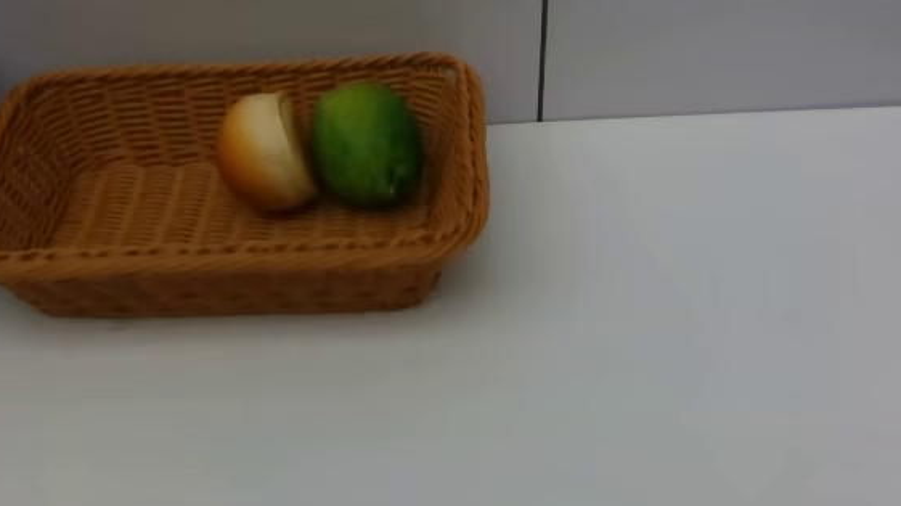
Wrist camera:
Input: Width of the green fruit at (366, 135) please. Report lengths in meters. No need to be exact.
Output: 0.06 m
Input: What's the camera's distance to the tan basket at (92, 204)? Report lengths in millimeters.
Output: 585 mm from the camera.
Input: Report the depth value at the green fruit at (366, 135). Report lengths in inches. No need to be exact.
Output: About 21 in from the camera.
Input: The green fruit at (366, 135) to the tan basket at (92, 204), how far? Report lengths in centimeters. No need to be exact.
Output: They're about 18 cm apart.
